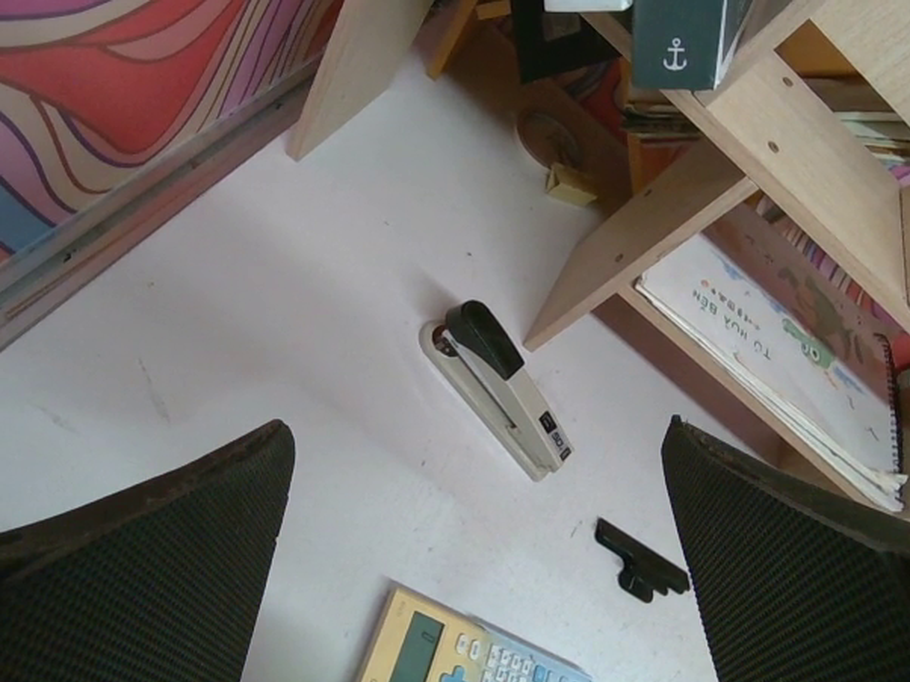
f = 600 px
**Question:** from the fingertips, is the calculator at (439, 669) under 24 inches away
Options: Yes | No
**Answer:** Yes

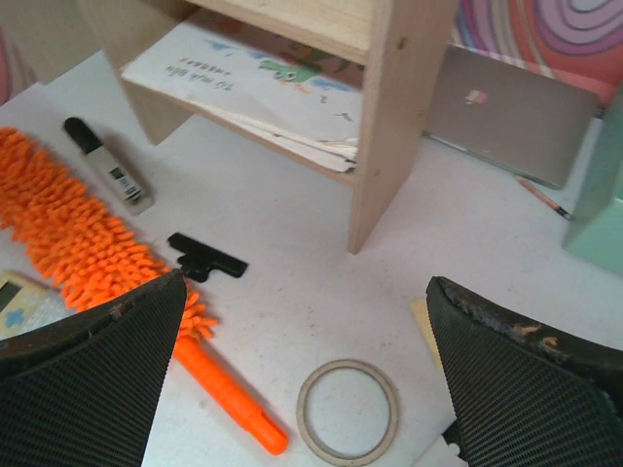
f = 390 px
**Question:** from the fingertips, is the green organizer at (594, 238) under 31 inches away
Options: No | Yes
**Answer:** Yes

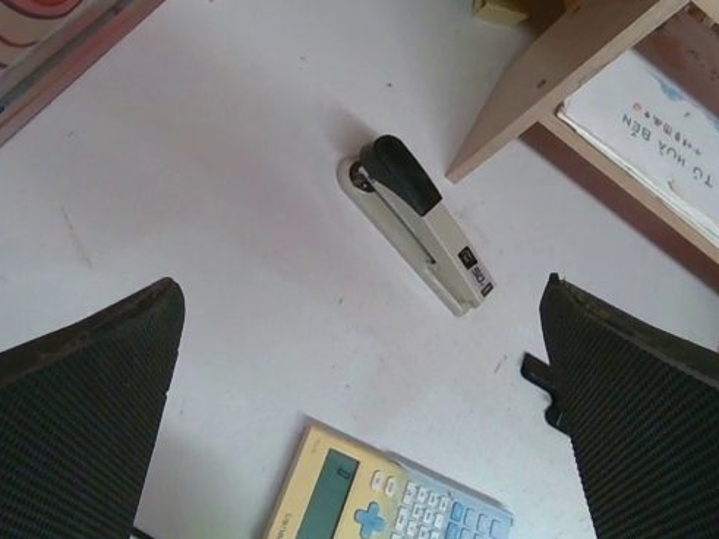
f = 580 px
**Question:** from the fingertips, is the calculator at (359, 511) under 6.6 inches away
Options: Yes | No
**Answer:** No

